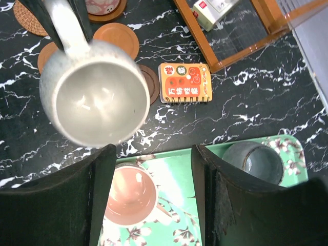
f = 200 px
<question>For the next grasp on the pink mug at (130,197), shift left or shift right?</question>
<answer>I'd say left.</answer>
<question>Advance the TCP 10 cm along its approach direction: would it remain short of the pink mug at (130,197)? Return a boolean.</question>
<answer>False</answer>
